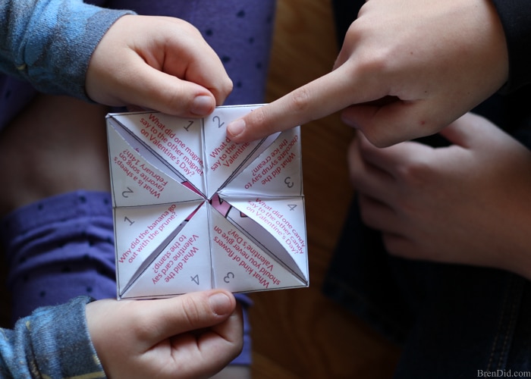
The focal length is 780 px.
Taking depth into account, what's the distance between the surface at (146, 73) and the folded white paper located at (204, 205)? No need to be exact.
8cm
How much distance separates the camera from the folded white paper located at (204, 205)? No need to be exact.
41cm
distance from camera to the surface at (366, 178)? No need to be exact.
55cm
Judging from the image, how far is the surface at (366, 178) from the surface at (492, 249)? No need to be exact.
10cm
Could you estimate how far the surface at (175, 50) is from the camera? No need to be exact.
43cm
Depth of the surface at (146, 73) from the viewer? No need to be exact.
42cm
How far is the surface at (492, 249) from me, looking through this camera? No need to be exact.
49cm
